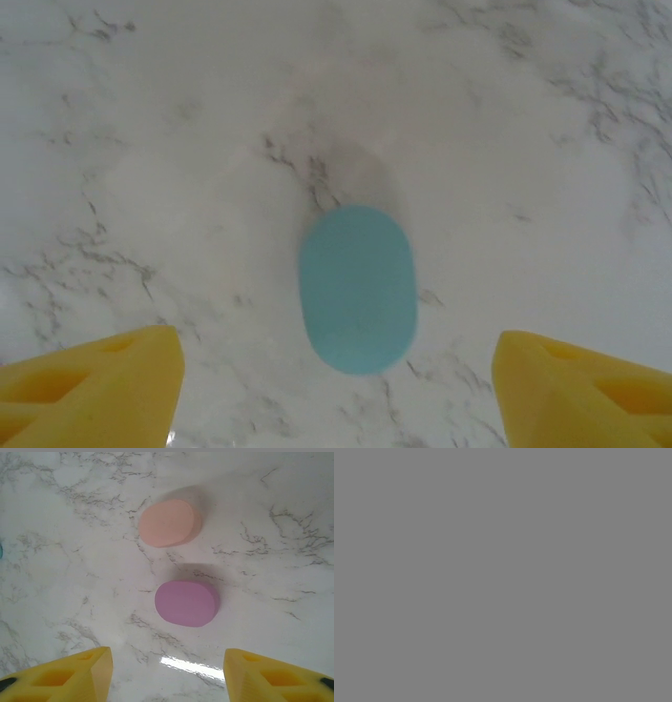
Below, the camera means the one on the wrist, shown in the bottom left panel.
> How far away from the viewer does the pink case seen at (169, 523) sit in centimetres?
I'd estimate 18.3 centimetres.
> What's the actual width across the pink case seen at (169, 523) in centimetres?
That'd be about 4.1 centimetres.
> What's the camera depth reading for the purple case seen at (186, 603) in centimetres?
About 18.2 centimetres from the camera.
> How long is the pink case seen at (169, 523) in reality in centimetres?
Roughly 6.1 centimetres at its longest.
